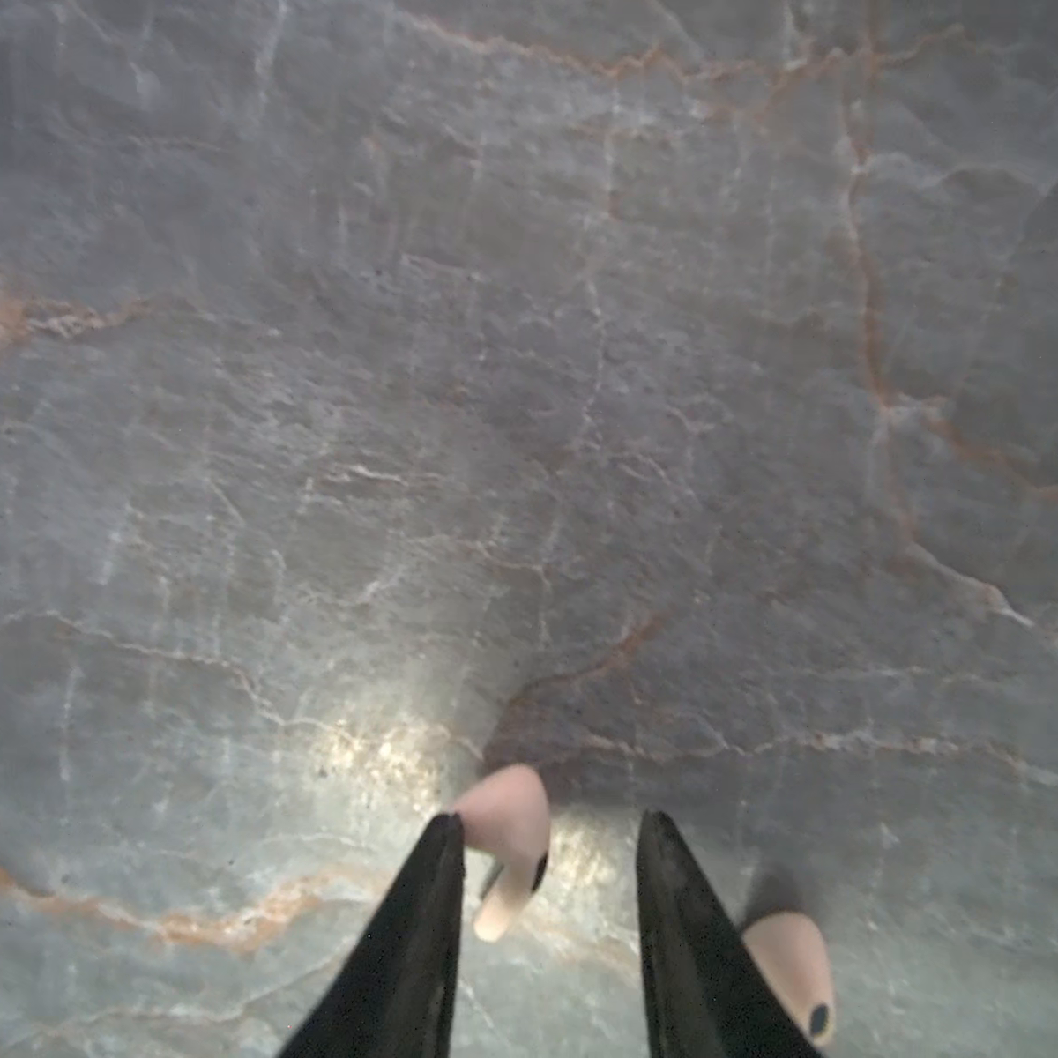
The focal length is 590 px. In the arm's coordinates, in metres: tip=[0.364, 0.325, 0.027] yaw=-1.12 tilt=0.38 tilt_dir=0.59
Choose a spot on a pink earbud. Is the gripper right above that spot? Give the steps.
Pink earbud: pixel (506, 841)
Where the gripper would land: (549, 829)
Gap right in the image ≈ -0.006 m
Gap up in the image ≈ -0.001 m
Image right, in the arm's axes = (cos(yaw), sin(yaw)) = (cos(-1.12), sin(-1.12)) = (0.436, -0.900)
Image up, in the arm's axes = (-sin(yaw), cos(yaw)) = (0.900, 0.436)
Move = gap right × image right + gap up × image up = -0.006 × (0.436, -0.900) + (-0.001) × (0.900, 0.436) = (-0.004, 0.005) m
New position = tip + move = (0.364, 0.325) + (-0.004, 0.005) = (0.360, 0.330) m
Length of the move = √((-0.004)² + 0.005²) = 0.006 m
Lined up (within 0.02 m)? 0.006 < 0.02, so yes
